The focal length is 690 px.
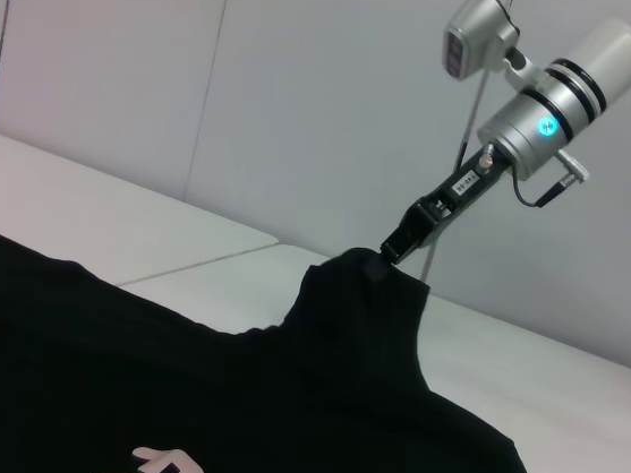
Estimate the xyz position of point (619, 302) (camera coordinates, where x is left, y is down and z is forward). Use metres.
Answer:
(-0.359, 0.079, 0.820)

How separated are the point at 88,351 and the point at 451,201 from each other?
0.980ft

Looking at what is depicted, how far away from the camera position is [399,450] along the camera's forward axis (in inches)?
18.20

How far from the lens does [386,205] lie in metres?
0.909

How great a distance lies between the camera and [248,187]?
984 mm

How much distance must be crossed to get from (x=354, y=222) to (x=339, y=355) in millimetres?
407

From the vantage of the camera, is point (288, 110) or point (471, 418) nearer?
point (471, 418)

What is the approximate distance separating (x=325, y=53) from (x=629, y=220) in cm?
43.1

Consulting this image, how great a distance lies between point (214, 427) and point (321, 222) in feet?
1.749

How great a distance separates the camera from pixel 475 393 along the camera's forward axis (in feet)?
2.007

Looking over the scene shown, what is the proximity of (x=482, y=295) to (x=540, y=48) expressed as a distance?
1.017 ft

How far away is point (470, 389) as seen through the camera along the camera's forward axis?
24.32 inches

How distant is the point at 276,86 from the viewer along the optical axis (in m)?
0.948

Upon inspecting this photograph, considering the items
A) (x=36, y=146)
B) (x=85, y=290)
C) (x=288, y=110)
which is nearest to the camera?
(x=85, y=290)

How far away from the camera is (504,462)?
47.9 cm

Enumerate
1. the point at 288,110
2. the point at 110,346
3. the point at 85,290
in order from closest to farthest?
1. the point at 110,346
2. the point at 85,290
3. the point at 288,110

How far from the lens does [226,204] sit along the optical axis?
1.001 meters

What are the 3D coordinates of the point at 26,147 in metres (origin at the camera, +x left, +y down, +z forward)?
(0.448, -0.139, 1.088)

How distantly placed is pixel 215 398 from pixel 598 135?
567mm

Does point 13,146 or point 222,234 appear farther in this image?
point 13,146

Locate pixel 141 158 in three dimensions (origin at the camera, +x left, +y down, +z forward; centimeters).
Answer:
(26.2, -11.7, 104.5)

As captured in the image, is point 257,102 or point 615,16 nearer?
point 615,16

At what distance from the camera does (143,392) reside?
46.0 centimetres
